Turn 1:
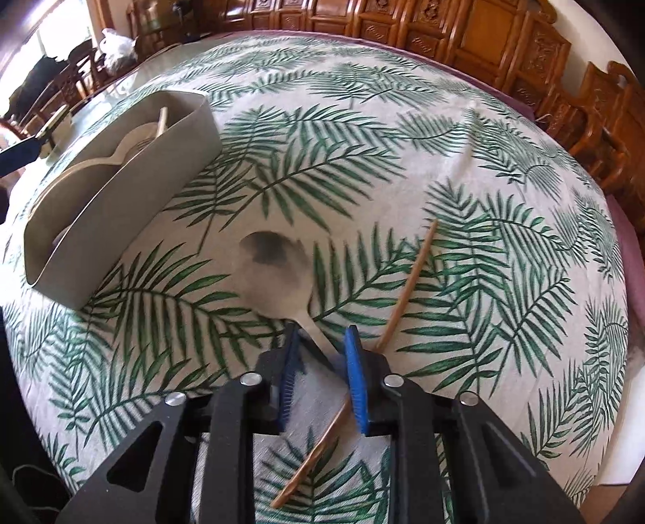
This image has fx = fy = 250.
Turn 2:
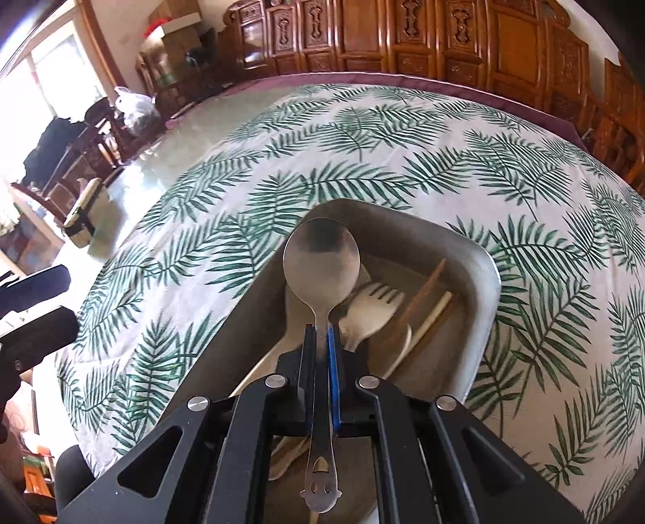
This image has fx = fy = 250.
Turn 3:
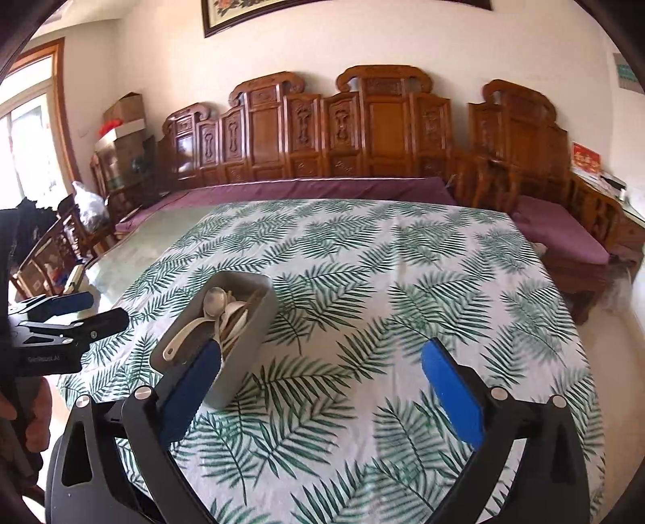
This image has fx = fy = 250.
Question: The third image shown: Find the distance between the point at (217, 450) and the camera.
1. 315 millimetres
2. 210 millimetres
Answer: 2

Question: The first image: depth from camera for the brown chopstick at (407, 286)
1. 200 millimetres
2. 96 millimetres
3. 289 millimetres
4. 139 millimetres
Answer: 4

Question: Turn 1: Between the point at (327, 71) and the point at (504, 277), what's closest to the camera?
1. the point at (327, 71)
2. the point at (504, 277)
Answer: 2

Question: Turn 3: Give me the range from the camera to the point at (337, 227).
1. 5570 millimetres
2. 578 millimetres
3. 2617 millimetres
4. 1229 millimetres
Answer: 2

